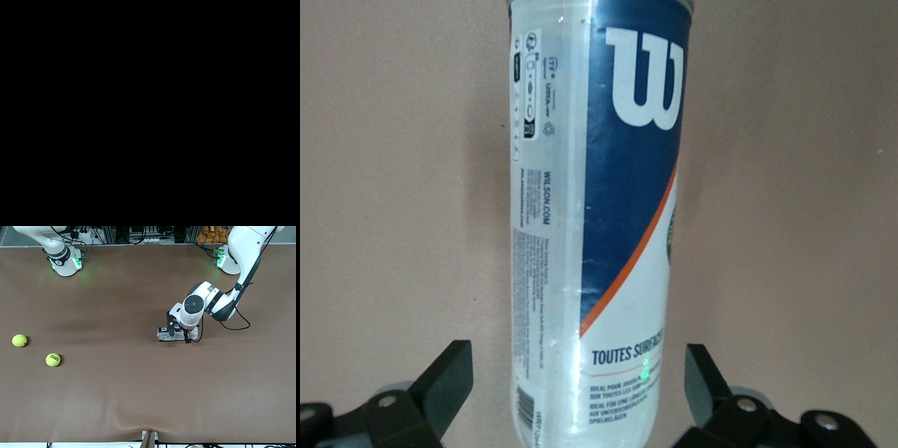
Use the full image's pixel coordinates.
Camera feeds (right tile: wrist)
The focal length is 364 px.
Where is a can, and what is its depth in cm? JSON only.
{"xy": [599, 187], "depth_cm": 12.8}
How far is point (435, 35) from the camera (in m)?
0.178
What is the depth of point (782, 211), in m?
0.212
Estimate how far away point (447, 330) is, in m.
0.213
